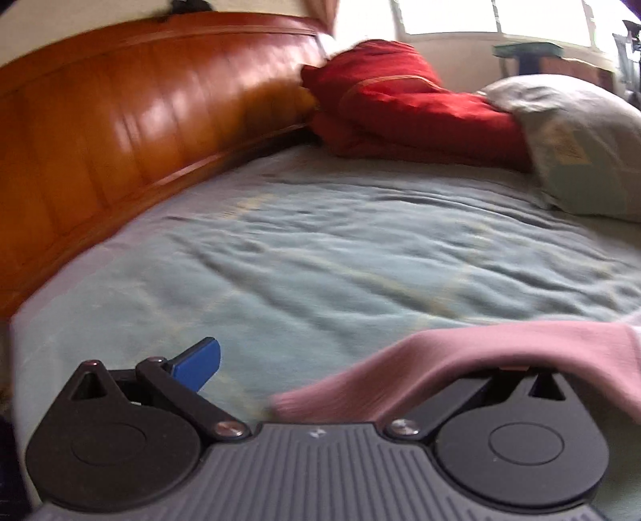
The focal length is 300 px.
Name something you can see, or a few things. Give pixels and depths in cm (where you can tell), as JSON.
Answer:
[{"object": "wooden headboard", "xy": [119, 132], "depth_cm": 53.3}, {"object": "grey pillow", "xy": [580, 140]}, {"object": "sweater", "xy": [460, 356]}]

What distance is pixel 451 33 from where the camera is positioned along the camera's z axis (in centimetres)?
150.8

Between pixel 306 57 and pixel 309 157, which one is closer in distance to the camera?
pixel 309 157

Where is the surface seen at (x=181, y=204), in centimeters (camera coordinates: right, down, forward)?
(-30.1, -14.5, 60.1)

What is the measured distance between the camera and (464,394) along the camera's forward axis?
6.9 centimetres

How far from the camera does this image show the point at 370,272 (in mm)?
268

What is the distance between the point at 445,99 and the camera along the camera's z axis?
1.875 ft

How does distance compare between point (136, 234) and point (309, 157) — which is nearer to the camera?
point (136, 234)

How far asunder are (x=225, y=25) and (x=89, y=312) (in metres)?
0.92

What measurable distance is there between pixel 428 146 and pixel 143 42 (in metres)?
0.77

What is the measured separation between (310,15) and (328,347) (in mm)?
1424

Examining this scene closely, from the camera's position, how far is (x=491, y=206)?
0.35 m

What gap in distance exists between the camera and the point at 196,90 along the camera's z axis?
666 millimetres

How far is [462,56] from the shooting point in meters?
1.56

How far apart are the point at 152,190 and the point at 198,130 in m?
0.22

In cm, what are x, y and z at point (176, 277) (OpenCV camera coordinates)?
(-16.4, 0.9, 32.2)

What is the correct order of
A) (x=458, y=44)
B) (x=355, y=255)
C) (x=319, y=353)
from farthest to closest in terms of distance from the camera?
(x=458, y=44) → (x=355, y=255) → (x=319, y=353)

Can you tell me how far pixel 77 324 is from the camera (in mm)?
273
